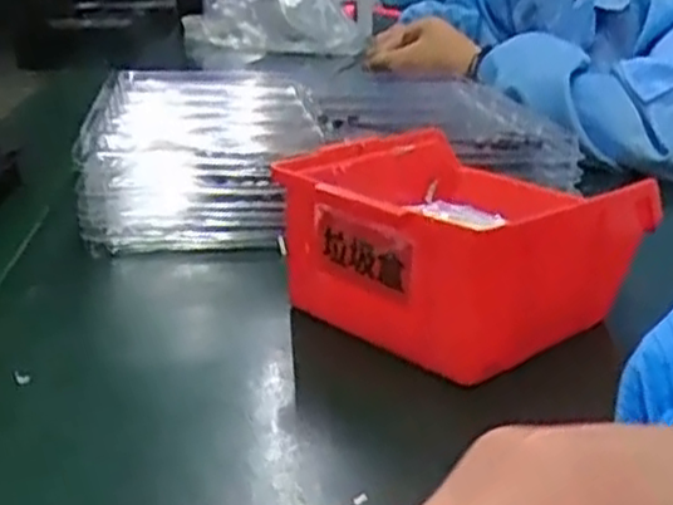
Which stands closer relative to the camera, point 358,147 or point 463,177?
point 358,147

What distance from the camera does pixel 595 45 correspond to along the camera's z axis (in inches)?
28.37

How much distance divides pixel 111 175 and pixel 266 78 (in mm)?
511

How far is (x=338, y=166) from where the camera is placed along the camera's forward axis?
1.355ft

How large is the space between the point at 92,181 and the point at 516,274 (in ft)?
0.808

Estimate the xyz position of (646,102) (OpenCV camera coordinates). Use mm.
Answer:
(206, -100, 578)

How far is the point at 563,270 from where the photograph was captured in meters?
0.345

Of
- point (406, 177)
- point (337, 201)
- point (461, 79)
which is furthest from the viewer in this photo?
point (461, 79)

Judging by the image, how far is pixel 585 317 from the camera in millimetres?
374

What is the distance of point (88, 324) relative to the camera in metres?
0.408

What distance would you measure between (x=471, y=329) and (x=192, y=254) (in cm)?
20.1

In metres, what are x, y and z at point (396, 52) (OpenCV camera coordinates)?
(0.050, -0.168, 0.736)

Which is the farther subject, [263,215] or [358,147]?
[263,215]

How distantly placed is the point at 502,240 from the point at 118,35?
0.950m

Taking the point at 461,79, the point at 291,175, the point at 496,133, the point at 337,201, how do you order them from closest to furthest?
1. the point at 337,201
2. the point at 291,175
3. the point at 496,133
4. the point at 461,79

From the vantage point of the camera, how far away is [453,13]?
912 millimetres

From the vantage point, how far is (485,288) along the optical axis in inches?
12.68

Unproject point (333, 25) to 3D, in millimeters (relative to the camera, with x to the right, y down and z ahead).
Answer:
(-4, -260, 1011)

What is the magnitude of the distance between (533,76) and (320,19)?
1.404 feet

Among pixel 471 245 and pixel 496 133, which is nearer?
pixel 471 245

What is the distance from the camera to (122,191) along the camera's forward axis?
470mm

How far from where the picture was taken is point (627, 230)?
14.67 inches

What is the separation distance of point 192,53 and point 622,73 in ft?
2.185
